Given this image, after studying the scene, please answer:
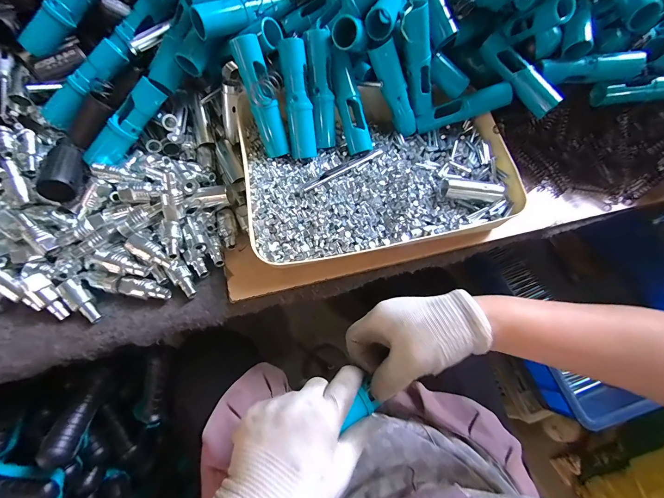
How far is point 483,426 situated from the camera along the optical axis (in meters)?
0.411

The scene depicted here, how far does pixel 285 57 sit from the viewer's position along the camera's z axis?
0.321 metres

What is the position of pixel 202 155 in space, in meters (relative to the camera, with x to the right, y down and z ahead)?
(-0.169, -0.122, 0.388)

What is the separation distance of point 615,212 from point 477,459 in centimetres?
38.3

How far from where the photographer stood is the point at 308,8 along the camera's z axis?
0.348m

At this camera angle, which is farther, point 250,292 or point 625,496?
point 625,496

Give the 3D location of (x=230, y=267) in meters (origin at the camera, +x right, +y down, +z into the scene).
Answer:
(-0.119, 0.021, 0.348)

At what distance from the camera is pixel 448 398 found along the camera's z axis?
17.31 inches

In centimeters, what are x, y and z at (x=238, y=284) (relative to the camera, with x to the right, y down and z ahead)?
(-10.6, 4.1, 33.9)

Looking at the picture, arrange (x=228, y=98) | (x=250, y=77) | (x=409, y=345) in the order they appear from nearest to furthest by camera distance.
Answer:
(x=409, y=345) < (x=250, y=77) < (x=228, y=98)

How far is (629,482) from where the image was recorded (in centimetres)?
62.6

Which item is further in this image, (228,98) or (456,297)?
(228,98)

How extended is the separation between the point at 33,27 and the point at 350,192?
0.415 m

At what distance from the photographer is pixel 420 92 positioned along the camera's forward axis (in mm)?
375

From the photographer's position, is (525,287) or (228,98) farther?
(525,287)

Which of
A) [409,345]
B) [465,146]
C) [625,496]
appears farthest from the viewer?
[625,496]

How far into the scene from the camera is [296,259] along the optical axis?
309 mm

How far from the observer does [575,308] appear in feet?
0.838

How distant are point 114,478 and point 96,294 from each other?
1.253 feet

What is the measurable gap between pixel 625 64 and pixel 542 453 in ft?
2.972

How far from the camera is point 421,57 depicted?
34.4cm

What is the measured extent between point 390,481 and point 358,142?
0.403 meters

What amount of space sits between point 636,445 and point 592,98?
0.683m
